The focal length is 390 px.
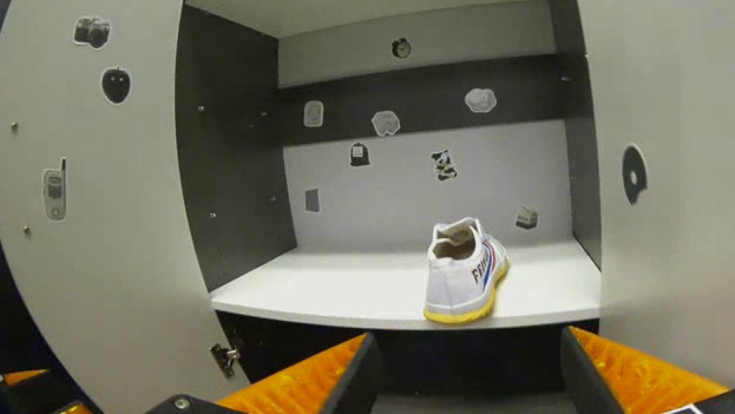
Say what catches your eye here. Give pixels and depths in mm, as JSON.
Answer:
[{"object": "mid shelf", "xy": [321, 291], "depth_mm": 487}]

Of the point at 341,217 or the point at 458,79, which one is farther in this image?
the point at 341,217

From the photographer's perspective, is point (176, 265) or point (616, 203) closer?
point (616, 203)

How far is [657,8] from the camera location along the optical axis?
0.116 metres

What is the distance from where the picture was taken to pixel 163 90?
40.0cm

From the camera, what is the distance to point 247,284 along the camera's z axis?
534 millimetres

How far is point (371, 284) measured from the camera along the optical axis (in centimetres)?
49.9

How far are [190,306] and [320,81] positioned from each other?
0.481 metres

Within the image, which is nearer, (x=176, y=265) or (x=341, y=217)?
(x=176, y=265)

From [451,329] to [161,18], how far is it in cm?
52.9

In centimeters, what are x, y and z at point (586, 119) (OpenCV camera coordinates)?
(26.3, -11.7, 38.8)

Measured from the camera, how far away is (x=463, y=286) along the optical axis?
32.5cm

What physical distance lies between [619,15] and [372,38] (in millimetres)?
517

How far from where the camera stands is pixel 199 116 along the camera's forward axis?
0.482m

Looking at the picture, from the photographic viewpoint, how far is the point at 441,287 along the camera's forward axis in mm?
326

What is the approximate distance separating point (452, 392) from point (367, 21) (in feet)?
2.330

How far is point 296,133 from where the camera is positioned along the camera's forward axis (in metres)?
0.697

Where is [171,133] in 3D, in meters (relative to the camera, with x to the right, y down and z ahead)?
(-0.254, -0.091, 0.425)
